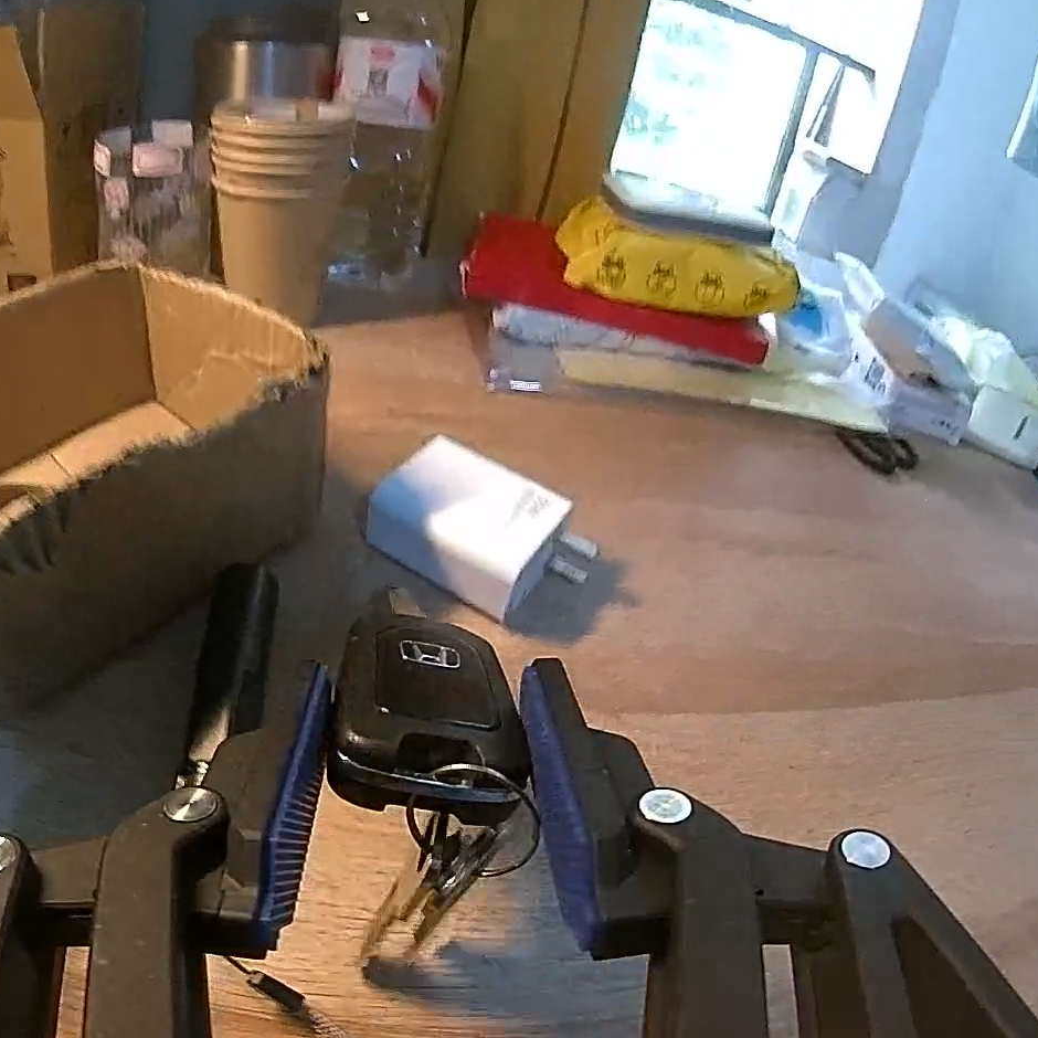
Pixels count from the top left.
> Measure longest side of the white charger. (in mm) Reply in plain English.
The longest measurement of the white charger is around 79 mm.
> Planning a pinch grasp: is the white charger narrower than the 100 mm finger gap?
yes
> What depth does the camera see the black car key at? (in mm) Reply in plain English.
The black car key sits 102 mm from the camera.
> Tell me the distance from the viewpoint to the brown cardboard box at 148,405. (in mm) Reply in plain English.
In this image, the depth of the brown cardboard box at 148,405 is roughly 280 mm.
